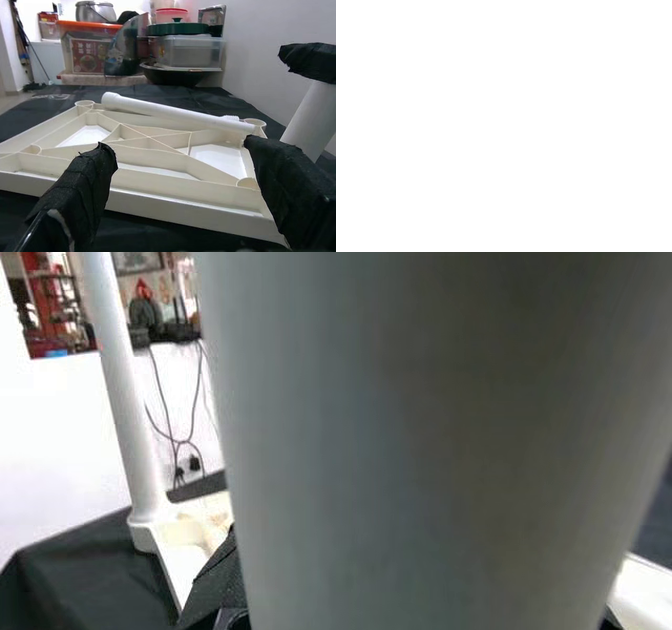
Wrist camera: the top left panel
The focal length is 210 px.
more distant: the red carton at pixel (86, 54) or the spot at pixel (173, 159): red carton at pixel (86, 54)
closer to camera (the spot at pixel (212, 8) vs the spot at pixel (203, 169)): spot at pixel (203, 169)
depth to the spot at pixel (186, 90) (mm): 937
